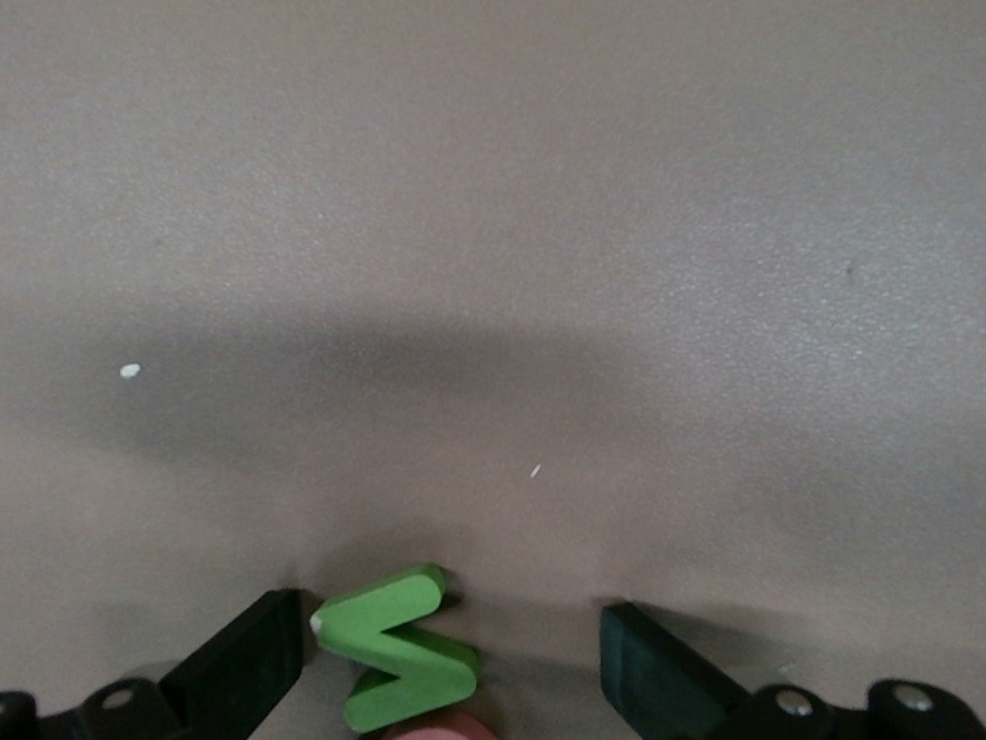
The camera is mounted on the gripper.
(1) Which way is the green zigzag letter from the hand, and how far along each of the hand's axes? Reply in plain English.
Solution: Expressed in the hand's own frame, the displacement to the green zigzag letter is 0.4 cm to the left, 0.2 cm down and 3.4 cm back.
